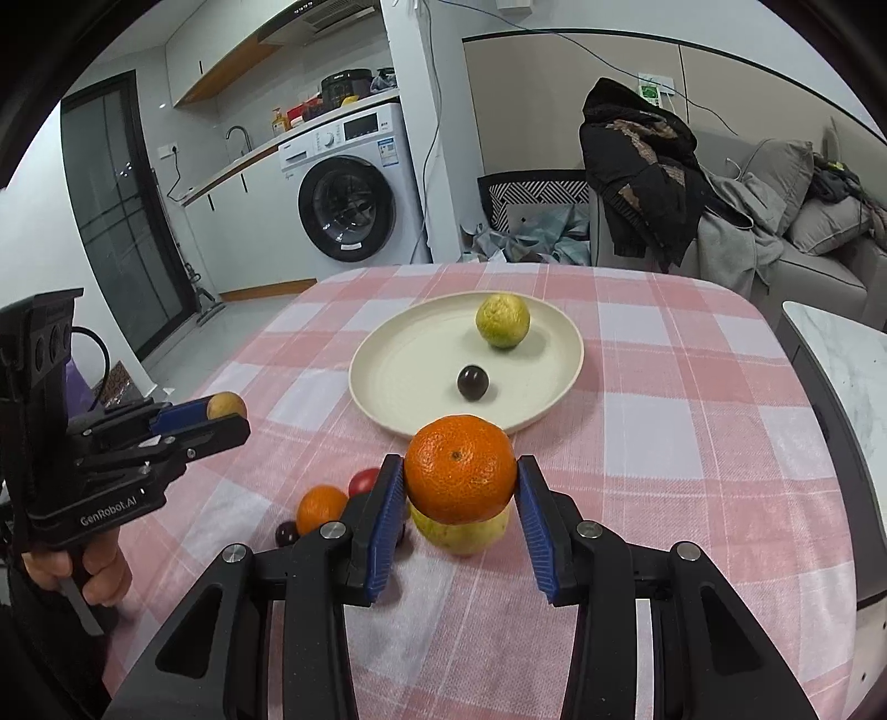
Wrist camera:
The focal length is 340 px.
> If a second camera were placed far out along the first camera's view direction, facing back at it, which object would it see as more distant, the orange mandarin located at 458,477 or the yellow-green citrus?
the orange mandarin
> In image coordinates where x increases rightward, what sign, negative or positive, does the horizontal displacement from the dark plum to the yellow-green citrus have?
positive
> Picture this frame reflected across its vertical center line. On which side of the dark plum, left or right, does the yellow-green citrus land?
left
